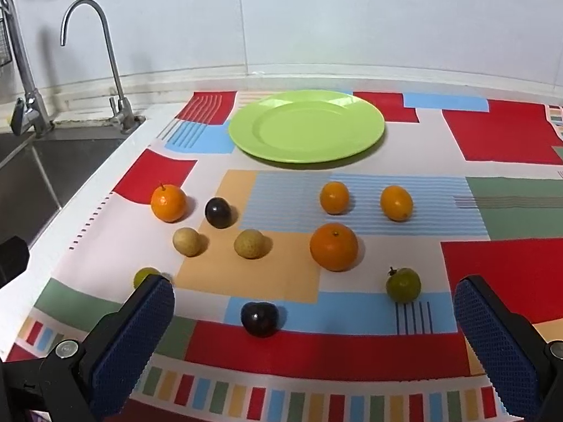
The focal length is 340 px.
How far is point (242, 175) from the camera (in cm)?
40.7
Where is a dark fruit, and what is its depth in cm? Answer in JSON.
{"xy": [257, 315], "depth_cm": 23.0}
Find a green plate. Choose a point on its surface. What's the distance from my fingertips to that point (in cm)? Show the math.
Where the fingertips would meet: pixel (316, 269), depth ≈ 12.9 cm
Green plate: pixel (291, 127), depth ≈ 49.3 cm
Ahead = object depth - fingertip depth = 49.3 - 12.9 = 36.4 cm
Right of the fingertips ≈ -3.3 cm
Down from the fingertips ≈ -10.6 cm
Total distance = √(ahead² + right² + down²) = √(36.4² + (-3.3)² + (-10.6)²) = 38.1 cm
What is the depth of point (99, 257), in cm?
29.0
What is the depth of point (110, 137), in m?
0.55
